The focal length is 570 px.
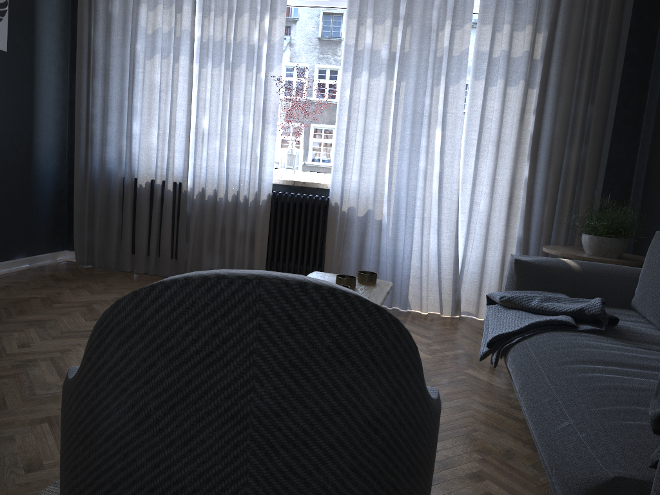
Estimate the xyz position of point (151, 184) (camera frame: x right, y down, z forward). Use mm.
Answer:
(-1375, -558, 4393)

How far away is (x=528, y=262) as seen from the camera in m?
2.81

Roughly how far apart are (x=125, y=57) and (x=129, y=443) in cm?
418

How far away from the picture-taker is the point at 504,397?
2.56 m

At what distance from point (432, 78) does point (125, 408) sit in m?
3.56

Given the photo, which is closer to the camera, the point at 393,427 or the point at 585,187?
the point at 393,427

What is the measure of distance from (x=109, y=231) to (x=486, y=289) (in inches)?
114

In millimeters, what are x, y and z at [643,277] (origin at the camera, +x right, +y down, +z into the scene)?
(1349, 90, 2458)

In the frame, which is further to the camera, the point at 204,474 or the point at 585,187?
the point at 585,187

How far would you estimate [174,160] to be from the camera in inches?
171

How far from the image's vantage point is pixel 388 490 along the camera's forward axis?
800mm

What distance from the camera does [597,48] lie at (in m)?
3.69

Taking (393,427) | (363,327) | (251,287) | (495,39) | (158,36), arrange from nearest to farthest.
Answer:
(251,287) → (363,327) → (393,427) → (495,39) → (158,36)

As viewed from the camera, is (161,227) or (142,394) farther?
(161,227)

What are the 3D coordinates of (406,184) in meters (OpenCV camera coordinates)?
(0.53, -0.50, 4.00)

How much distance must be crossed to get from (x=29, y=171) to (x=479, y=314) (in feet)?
11.3

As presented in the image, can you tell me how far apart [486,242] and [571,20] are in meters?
1.52

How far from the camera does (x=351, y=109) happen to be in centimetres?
397

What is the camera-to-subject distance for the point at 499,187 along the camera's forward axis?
387cm

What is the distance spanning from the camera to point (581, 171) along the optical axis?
3.80 m

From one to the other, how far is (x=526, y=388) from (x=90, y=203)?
150 inches

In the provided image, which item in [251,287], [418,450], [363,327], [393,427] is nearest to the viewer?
[251,287]

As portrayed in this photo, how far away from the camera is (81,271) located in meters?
4.40
